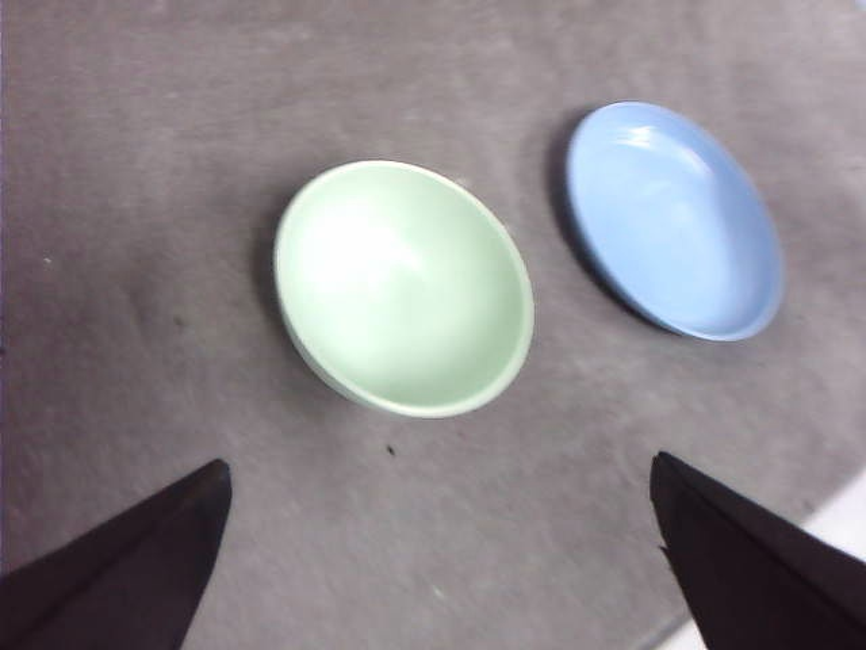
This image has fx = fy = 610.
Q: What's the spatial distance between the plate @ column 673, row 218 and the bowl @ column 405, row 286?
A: 261 millimetres
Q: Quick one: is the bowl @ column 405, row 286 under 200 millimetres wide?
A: Yes
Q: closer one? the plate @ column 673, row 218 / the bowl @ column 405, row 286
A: The bowl
